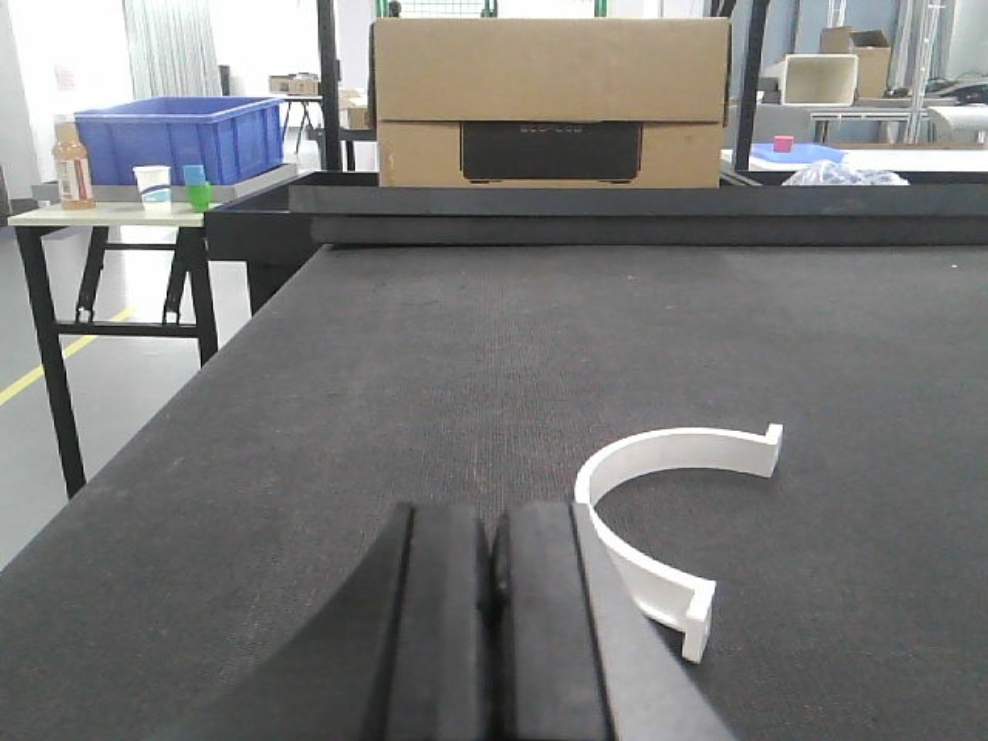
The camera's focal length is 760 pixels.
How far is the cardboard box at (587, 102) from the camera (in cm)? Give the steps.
Real size: about 45.4 cm
Edges: (377, 102), (723, 102)
Size in the image = 723 - 377 = 346 px
Distance from the camera = focal length * real size / size in the image = 760 * 45.4 / 346 = 99.7 cm
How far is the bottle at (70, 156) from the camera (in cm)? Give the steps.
Real size: about 17.1 cm
Edges: (65, 119), (78, 209)
Size in the image = sqrt((78 - 65)^2 + (209 - 119)^2) = 91 px
Distance from the camera = focal length * real size / size in the image = 760 * 17.1 / 91 = 142.8 cm
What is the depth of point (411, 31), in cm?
98.4
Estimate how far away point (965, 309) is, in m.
0.76
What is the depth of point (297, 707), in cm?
7.0
